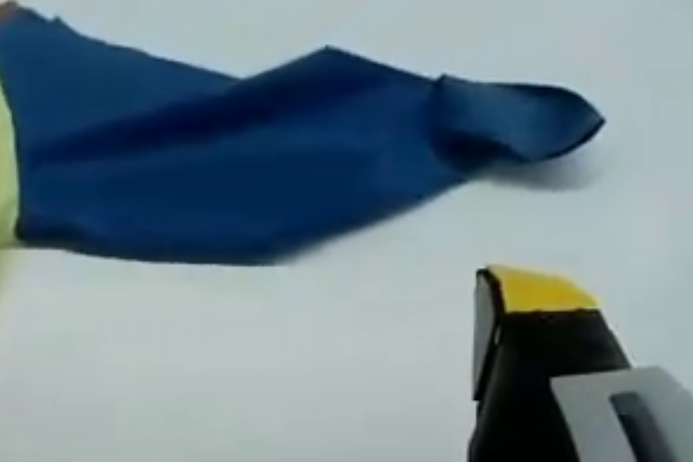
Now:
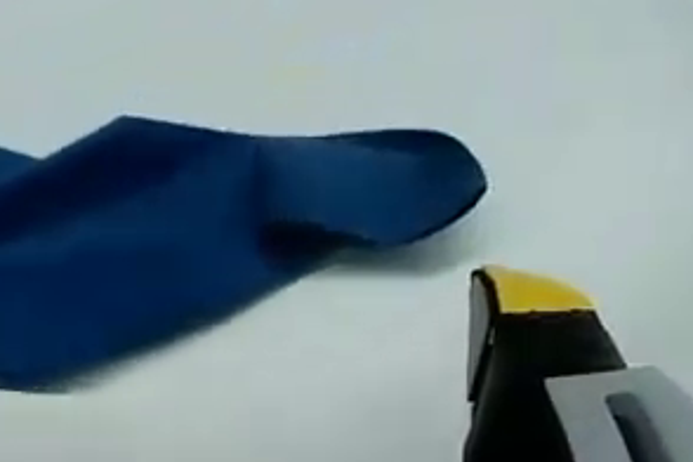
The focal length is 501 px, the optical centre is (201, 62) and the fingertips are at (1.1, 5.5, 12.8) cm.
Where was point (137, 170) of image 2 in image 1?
[327, 93]
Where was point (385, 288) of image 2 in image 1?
[526, 198]
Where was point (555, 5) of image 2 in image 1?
[645, 16]
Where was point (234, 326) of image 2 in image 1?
[412, 217]
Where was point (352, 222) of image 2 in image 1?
[509, 138]
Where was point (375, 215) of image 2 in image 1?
[525, 136]
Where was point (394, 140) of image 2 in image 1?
[531, 89]
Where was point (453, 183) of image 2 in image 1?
[579, 118]
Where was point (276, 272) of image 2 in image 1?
[448, 176]
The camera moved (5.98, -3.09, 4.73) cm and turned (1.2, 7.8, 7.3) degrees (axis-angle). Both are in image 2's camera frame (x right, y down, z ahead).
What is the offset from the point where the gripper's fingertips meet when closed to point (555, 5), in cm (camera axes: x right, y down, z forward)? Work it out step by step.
In image 1: (645, 16)
Lens distortion: too large to triangulate
Depth ≈ 23.9 cm
Right of the camera ≈ 20.7 cm
Down from the camera ≈ -3.3 cm
From the fingertips = (right, down, depth) - fingertips = (20.7, -3.3, 23.9) - (1.1, 5.5, 12.8) = (19.6, -8.8, 11.1) cm
Between the fingers? no
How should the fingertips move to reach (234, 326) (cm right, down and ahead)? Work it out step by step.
In image 1: (412, 217)
Lens distortion: too large to triangulate
Depth ≈ 15.0 cm
Right of the camera ≈ 1.1 cm
Down from the camera ≈ 8.8 cm
From the fingertips = (right, down, depth) - fingertips = (1.1, 8.8, 15.0) - (1.1, 5.5, 12.8) = (0.0, 3.3, 2.2) cm
Between the fingers? no
